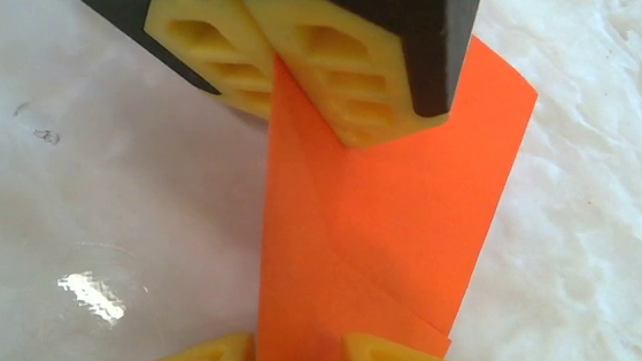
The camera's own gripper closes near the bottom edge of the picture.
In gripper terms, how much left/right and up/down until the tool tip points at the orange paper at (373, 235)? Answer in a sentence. It needs 0.021 m to the right and 0.003 m up.
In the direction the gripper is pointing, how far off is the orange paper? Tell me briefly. Close to 0.041 m.
